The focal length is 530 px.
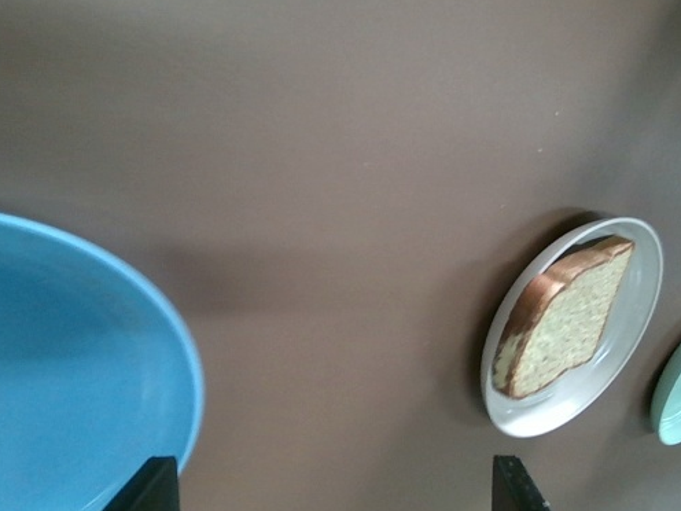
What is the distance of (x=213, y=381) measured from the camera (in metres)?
0.286

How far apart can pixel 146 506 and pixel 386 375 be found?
9.29 inches

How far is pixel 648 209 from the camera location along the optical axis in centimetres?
42.8

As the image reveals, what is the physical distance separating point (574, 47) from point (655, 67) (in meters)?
0.090

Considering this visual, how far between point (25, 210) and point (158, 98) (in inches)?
2.63

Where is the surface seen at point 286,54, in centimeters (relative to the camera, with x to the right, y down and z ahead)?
(-2.3, -8.8, 23.4)

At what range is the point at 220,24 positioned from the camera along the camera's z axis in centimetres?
21.7

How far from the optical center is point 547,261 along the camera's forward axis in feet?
1.127

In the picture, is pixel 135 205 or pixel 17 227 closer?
pixel 17 227

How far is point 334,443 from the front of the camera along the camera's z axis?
13.95 inches

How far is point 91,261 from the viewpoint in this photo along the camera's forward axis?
0.209m

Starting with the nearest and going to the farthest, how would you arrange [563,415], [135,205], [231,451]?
[135,205]
[231,451]
[563,415]

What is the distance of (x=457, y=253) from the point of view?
0.337 meters

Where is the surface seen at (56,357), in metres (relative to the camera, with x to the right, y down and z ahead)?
(-0.121, 0.044, 0.233)

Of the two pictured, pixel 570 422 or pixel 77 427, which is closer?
pixel 77 427

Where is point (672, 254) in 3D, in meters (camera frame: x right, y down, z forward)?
(0.313, -0.001, 0.481)

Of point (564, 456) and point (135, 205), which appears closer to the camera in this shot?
point (135, 205)

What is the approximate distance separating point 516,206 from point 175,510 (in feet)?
0.908

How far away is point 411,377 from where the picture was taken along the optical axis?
14.37 inches

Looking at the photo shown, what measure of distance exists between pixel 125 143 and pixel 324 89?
0.090m

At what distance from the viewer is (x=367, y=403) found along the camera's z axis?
0.354 metres

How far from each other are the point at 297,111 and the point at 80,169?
0.094 meters

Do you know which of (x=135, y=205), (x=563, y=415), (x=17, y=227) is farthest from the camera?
(x=563, y=415)
